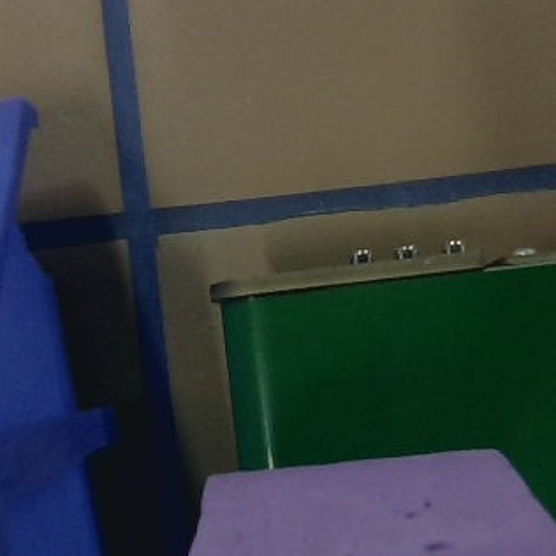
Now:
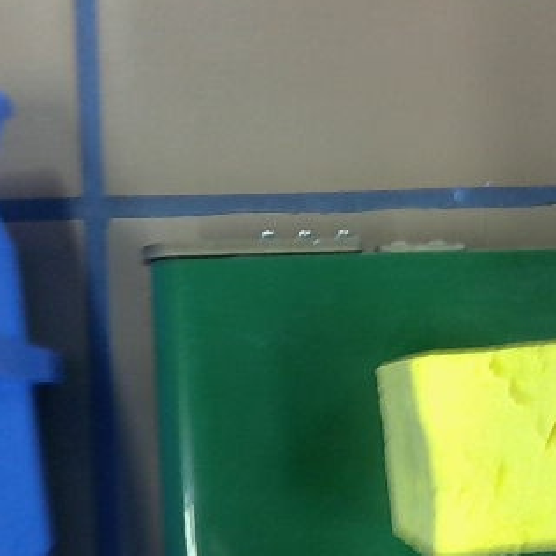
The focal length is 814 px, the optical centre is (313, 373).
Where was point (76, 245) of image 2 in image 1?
[122, 271]
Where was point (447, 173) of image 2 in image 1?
[555, 146]
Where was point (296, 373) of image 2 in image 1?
[411, 422]
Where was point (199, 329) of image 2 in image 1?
[290, 379]
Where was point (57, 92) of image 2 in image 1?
[84, 88]
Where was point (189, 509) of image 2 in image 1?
out of view
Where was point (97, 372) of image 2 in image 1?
[161, 415]
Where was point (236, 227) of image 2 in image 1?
[308, 233]
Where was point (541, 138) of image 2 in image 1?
out of view
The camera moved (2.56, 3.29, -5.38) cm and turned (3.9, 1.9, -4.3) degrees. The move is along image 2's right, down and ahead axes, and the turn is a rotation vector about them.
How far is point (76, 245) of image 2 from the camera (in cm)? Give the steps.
Match in image 1: (122, 271)
Lens distortion: small
With the camera's turn undone = (122, 271) rotated by (-3.9, -1.9, 4.3) degrees = (101, 311)
Shift in y = 311 - 245 = 66 px
Pixels from centre = 311 - 373 = -62 px
Depth = (focal length · move down - pixels from centre · move ahead) / shift = (814 · 3.29 - (-62) · (-5.38)) / 66 = (2678.06 - 333.56) / 66 = 2344.5 / 66 = 35.5 cm
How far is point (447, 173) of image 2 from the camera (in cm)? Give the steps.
Match in image 1: (555, 146)
Lens distortion: small
With the camera's turn undone = (555, 146) rotated by (-3.9, -1.9, 4.3) degrees = (536, 224)
Shift in x = 536 - 447 = 89 px
Pixels from centre = 536 - 313 = 223 px
Depth = (focal length · move right - pixels from centre · move ahead) / shift = (814 · 2.56 - 223 · (-5.38)) / 89 = (2083.84 - (-1199.74)) / 89 = 3283.58 / 89 = 36.9 cm
